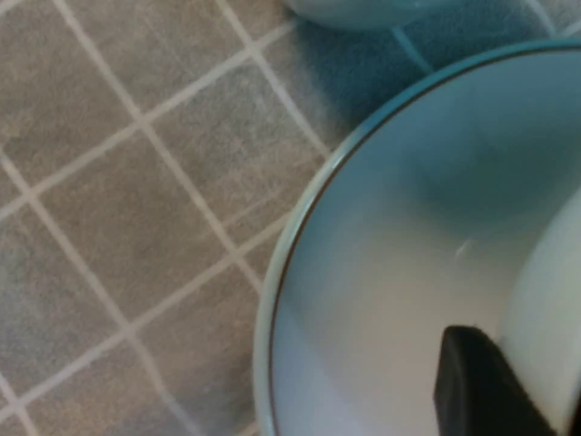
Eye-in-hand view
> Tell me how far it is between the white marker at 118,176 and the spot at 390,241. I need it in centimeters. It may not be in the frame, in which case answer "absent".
absent
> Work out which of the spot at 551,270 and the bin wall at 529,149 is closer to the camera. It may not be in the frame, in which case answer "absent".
absent
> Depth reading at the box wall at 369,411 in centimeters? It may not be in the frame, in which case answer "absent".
absent
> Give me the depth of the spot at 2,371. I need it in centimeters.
15.9 cm.
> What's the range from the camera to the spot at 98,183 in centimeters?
16.0 cm.
